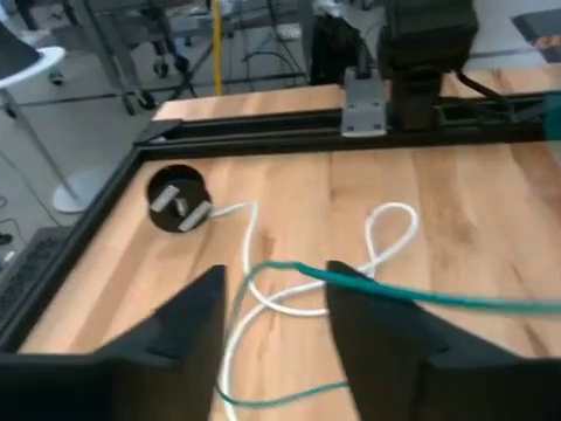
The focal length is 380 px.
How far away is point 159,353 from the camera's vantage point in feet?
0.183

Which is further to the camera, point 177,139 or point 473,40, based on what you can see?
point 177,139

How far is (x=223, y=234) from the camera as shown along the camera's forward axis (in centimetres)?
40.0

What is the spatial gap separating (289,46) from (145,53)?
1217 millimetres

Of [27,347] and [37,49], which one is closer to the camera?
[27,347]

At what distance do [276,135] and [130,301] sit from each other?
27.8cm

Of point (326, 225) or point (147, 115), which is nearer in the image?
point (326, 225)

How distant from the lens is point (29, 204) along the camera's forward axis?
1.844 m

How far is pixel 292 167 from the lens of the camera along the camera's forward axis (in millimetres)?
466

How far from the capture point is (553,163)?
0.405 meters

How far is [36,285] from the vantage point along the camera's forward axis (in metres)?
0.359

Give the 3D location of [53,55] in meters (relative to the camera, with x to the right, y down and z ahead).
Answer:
(-0.939, -0.641, 1.480)

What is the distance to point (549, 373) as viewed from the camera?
40mm

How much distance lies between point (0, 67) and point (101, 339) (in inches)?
60.03

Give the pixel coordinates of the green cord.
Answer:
[418, 296]

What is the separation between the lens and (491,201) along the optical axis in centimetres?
37.9

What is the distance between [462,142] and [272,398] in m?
0.346

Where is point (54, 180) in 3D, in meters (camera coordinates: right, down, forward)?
(-1.243, -0.164, 1.969)
